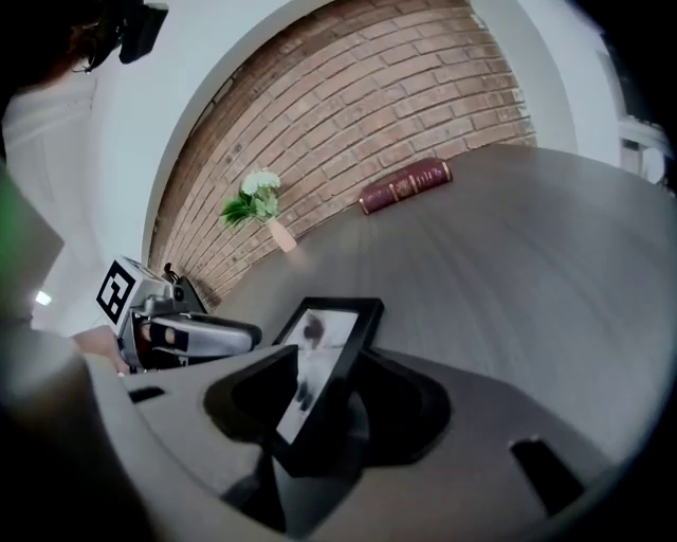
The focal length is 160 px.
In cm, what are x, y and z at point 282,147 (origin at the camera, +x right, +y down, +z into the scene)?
(-17.2, -44.4, 47.7)

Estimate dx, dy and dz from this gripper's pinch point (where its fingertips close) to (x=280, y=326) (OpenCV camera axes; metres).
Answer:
(-0.069, 0.030, 0.123)

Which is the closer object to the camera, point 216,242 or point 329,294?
point 329,294

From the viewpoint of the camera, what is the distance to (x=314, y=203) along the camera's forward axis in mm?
589

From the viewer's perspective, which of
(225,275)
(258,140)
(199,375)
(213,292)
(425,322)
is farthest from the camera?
(213,292)

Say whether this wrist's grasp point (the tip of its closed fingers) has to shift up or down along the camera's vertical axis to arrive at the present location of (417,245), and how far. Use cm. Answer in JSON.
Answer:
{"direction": "up", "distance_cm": 8.8}

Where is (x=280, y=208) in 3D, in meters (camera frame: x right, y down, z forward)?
(-0.208, -0.264, 0.622)

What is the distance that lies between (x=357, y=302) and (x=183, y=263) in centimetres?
144.6

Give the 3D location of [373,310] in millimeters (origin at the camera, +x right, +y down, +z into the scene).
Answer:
(40, 36, 144)

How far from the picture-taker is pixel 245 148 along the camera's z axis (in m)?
0.49

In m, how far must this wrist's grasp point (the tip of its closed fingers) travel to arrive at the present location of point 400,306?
0.08

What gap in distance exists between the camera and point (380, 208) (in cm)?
36.6

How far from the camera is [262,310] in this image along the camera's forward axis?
0.31 meters

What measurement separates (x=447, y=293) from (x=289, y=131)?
64.5 cm

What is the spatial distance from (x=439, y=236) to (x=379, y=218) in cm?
17.3

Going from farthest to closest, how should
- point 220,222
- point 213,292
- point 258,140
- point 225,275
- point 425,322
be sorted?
point 213,292
point 225,275
point 220,222
point 258,140
point 425,322

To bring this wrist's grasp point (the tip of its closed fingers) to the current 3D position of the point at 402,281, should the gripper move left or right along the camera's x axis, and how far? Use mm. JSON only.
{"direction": "right", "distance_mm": 85}

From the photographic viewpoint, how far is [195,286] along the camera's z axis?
3.769ft

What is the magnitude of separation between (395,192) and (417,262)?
0.776ft

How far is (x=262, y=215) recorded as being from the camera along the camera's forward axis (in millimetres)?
506

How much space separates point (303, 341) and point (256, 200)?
46.5 cm

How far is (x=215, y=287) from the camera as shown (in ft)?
3.52

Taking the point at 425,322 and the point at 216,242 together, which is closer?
the point at 425,322

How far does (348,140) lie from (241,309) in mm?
610

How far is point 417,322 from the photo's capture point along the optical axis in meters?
0.12

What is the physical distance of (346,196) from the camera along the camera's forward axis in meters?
0.55

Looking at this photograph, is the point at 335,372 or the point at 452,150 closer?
the point at 335,372
